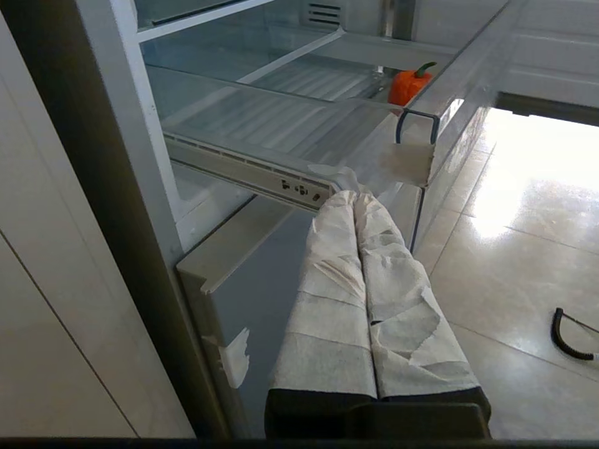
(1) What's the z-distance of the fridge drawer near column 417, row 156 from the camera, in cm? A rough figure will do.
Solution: Estimated at 29 centimetres.
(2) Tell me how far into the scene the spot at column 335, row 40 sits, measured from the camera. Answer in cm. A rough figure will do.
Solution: Somewhere near 69 centimetres.
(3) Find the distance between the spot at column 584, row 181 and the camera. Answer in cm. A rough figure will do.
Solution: 156 centimetres from the camera.
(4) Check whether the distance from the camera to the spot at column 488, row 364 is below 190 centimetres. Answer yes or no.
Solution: Yes.
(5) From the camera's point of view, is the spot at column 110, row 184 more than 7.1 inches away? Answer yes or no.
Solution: Yes.
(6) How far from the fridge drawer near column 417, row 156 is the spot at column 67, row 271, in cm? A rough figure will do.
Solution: approx 31 centimetres
